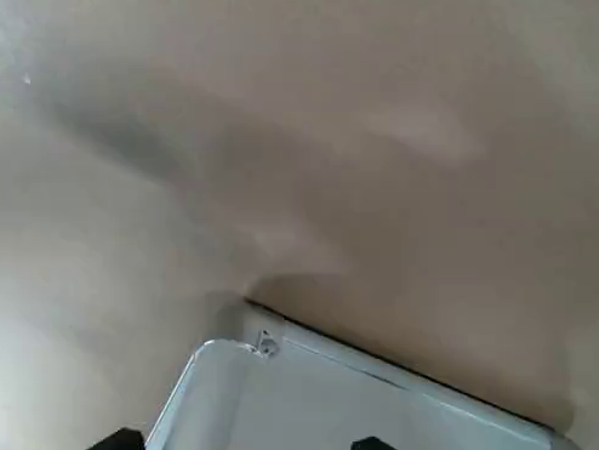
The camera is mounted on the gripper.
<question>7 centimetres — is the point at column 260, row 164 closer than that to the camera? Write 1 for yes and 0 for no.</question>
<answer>0</answer>
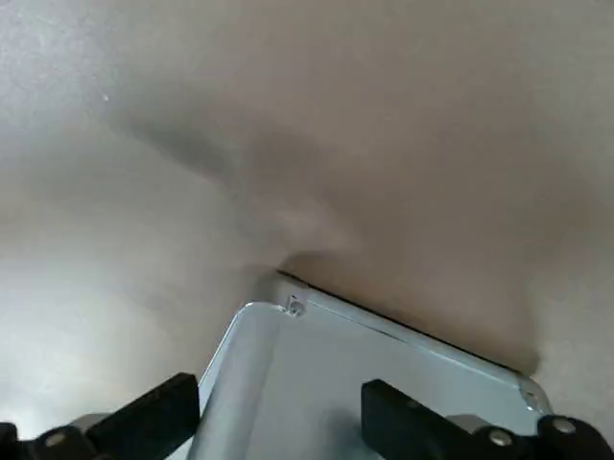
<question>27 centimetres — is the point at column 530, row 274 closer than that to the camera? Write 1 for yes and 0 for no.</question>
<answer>1</answer>
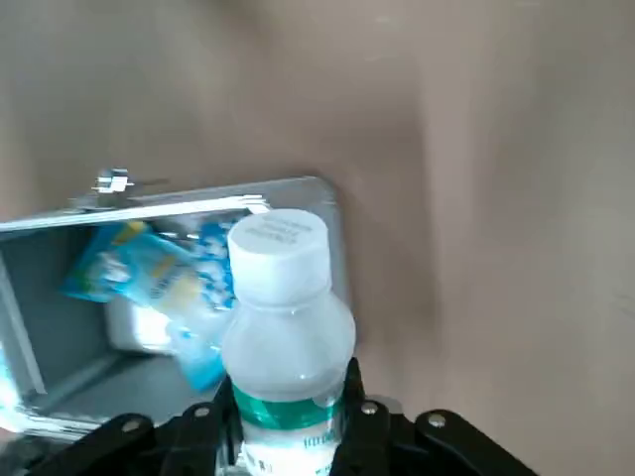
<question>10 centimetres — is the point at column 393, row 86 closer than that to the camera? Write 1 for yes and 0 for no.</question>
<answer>0</answer>
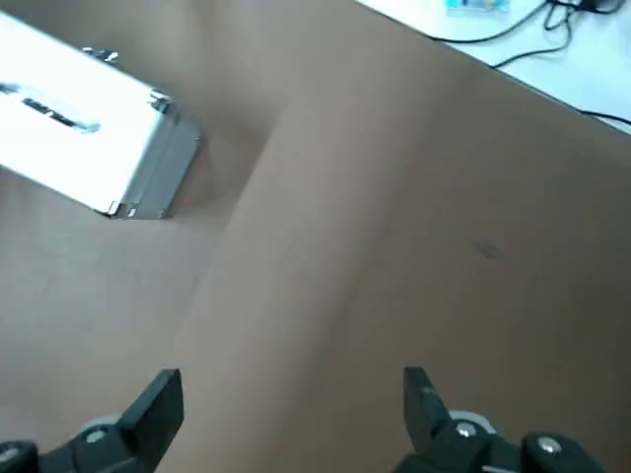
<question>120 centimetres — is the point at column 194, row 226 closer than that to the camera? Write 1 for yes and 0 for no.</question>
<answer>1</answer>
